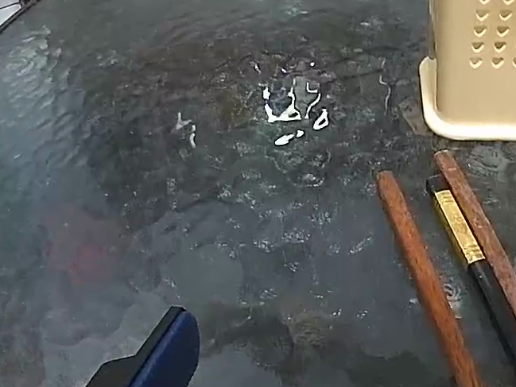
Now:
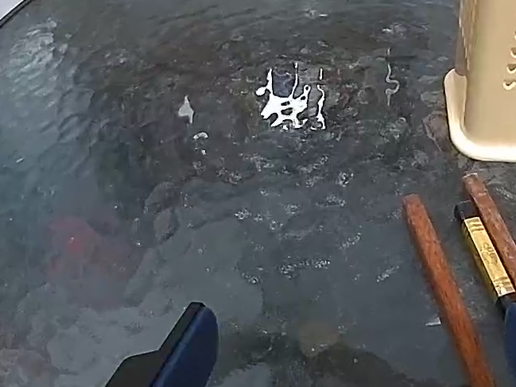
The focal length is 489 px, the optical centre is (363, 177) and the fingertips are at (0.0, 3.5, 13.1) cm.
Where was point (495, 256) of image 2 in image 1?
[465, 225]
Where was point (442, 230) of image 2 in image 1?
[414, 203]
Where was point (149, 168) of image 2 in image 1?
[138, 158]
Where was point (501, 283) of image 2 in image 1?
[471, 250]
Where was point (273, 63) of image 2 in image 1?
[256, 58]
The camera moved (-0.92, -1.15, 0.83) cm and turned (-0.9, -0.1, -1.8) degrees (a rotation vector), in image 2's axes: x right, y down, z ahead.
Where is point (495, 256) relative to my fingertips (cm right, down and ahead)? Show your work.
In image 1: (465, 225)
Lens distortion: small
Corrected for the turn = (465, 225) rotated by (0.9, 0.1, 1.8) degrees = (464, 220)
Parallax in y = 220 - 256 = -36 px
Pixels from centre = 220 - 177 = 43 px
Depth = (focal length * move down - pixels from centre * move ahead) / parallax = (489 * (-1.15) - 43 * 0.83) / (-36) = (-562.35 - 35.69) / (-36) = -598.04 / (-36) = 16.6 cm
Right of the camera: about 4.7 cm
Down from the camera: about 2.8 cm
Offset = (right, down, depth) - fingertips = (4.7, 2.8, 16.6) - (0.0, 3.5, 13.1) = (4.7, -0.7, 3.5) cm
Between the fingers? no
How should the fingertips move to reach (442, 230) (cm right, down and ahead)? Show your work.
In image 1: (414, 203)
Lens distortion: small
Corrected for the turn = (414, 203) rotated by (0.9, 0.1, 1.8) degrees = (414, 197)
Parallax in y = 197 - 230 = -33 px
Pixels from centre = 197 - 177 = 20 px
Depth = (focal length * move down - pixels from centre * move ahead) / parallax = (489 * (-1.15) - 20 * 0.83) / (-33) = (-562.35 - 16.6) / (-33) = -578.95 / (-33) = 17.5 cm
Right of the camera = (x - centre x) * depth / focal length = (442 - 363) * 17.5 / 489 = 2.8 cm
Down from the camera = (y - centre y) * depth / focal length = (230 - 177) * 17.5 / 489 = 1.9 cm
Offset = (right, down, depth) - fingertips = (2.8, 1.9, 17.5) - (0.0, 3.5, 13.1) = (2.8, -1.6, 4.4) cm
Between the fingers? no
